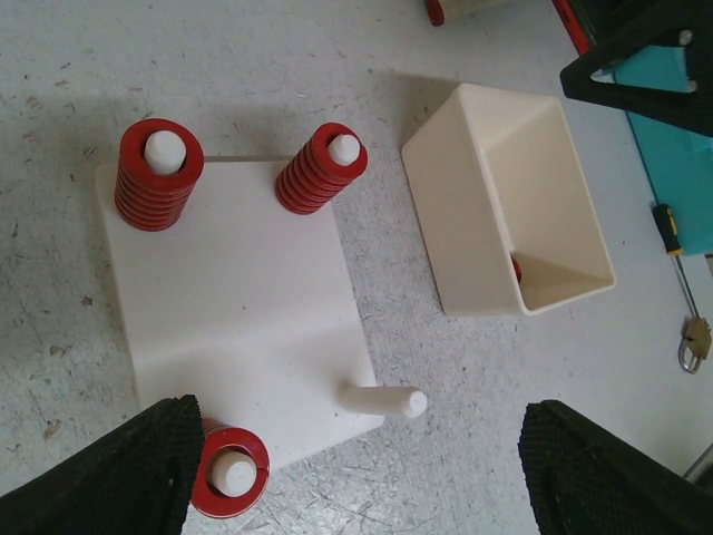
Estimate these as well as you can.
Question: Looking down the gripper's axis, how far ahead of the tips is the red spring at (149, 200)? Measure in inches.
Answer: Around 4in forward.

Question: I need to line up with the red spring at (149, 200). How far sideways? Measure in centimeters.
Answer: For the red spring at (149, 200): 9cm to the left.

